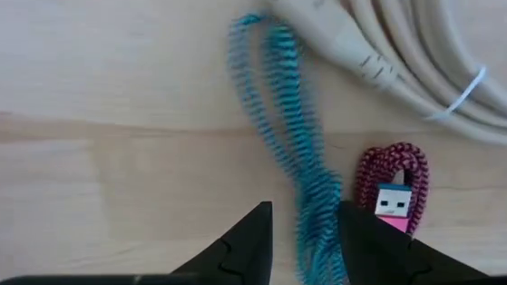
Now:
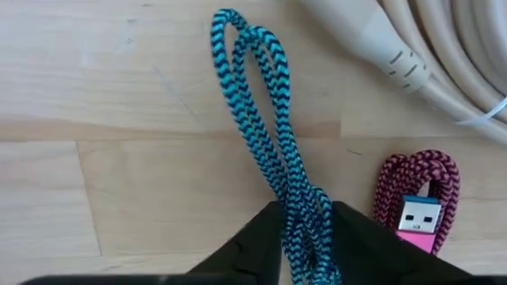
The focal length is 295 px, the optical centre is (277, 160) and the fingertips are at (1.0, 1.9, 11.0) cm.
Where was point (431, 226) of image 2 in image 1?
[404, 211]
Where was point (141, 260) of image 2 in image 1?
[151, 245]
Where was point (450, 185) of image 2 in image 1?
[419, 174]
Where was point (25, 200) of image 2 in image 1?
[44, 192]
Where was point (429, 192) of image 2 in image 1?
[404, 181]
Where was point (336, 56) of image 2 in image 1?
[315, 61]
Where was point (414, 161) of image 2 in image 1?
[387, 152]
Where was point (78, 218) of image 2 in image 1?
[90, 208]
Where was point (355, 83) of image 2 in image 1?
[334, 84]
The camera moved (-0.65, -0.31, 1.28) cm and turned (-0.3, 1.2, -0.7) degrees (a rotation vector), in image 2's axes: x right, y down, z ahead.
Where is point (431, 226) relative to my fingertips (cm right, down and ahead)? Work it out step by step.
Match in image 1: (404, 211)
Lens distortion: small
With the camera's turn undone = (404, 211) rotated by (0.3, -1.2, 0.7) degrees = (396, 210)
Shift in x = 396 - 431 = -35 px
Pixels from centre = 396 - 277 = 119 px
Depth = (focal length * move right - pixels from centre * move ahead) / shift = (295 * (-0.65) - 119 * 1.28) / (-35) = (-191.75 - 152.32) / (-35) = -344.07 / (-35) = 9.8 cm
Right of the camera = (x - centre x) * depth / focal length = (431 - 277) * 9.8 / 295 = 5.1 cm
Down from the camera = (y - centre y) * depth / focal length = (226 - 160) * 9.8 / 295 = 2.2 cm
Offset = (right, down, depth) - fingertips = (5.1, 2.2, 9.8) - (1.0, 1.9, 11.0) = (4.1, 0.3, -1.2) cm
Would the fingertips close on that exact spot? maybe
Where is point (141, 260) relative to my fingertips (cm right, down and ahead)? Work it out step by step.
Match in image 1: (151, 245)
Lens distortion: small, but the shift is too small to rely on once the turn is undone
Estimated depth: about 11.3 cm
Right of the camera = (x - centre x) * depth / focal length = (141 - 277) * 11.3 / 295 = -5.2 cm
Down from the camera = (y - centre y) * depth / focal length = (260 - 160) * 11.3 / 295 = 3.8 cm
Offset = (right, down, depth) - fingertips = (-5.2, 3.8, 11.3) - (1.0, 1.9, 11.0) = (-6.2, 1.9, 0.3) cm
Would the fingertips close on that exact spot? no
